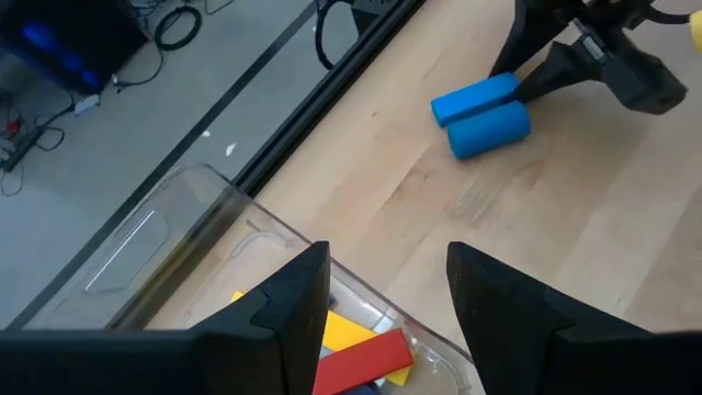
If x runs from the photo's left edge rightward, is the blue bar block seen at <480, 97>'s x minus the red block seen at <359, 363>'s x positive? Yes
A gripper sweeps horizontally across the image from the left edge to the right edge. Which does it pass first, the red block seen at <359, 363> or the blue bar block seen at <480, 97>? The red block
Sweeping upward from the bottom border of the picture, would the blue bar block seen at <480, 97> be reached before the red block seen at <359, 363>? No
